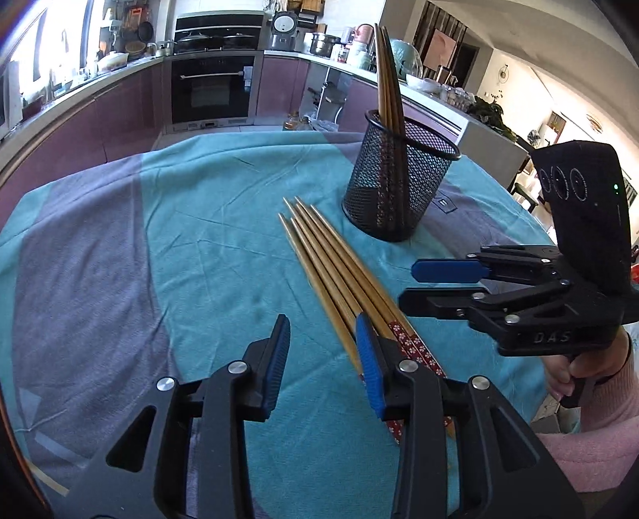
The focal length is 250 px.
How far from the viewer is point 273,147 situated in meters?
0.280

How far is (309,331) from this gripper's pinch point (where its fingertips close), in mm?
22

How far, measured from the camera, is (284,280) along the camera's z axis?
169 millimetres

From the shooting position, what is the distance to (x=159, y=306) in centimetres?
13.1

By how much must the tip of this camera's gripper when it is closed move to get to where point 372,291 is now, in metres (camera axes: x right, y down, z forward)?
(0.037, -0.011, 0.043)

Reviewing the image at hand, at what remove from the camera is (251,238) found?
18.7 cm

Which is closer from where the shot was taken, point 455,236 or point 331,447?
point 331,447

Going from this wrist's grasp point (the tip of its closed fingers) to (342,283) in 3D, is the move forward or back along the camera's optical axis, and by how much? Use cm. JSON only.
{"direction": "forward", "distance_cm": 4.3}

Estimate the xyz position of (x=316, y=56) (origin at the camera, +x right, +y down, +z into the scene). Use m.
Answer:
(-0.046, -1.569, 1.435)

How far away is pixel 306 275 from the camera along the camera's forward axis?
0.176 meters

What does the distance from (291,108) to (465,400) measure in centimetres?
255.5

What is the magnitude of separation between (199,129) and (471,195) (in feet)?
7.729

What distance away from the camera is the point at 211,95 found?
1687mm

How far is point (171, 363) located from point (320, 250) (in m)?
0.133

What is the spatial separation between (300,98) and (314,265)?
227.8 centimetres

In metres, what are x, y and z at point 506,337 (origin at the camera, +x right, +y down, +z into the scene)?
(0.085, 0.037, 0.086)

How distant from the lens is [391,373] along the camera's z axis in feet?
0.245

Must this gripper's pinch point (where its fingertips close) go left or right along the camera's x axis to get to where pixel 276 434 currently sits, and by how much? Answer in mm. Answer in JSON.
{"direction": "left", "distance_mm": 23}

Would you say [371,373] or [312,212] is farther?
[312,212]

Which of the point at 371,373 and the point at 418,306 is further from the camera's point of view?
the point at 418,306

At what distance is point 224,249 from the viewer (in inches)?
6.84

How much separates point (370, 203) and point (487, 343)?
0.160m

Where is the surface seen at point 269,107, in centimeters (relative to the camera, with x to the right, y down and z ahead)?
(-50.5, -145.1, 200.5)

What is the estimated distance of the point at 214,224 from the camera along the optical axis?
188 mm

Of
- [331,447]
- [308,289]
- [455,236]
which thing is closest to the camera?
[331,447]

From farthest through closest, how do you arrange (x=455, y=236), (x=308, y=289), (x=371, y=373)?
(x=455, y=236) → (x=308, y=289) → (x=371, y=373)

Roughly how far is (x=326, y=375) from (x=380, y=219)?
13.6 centimetres
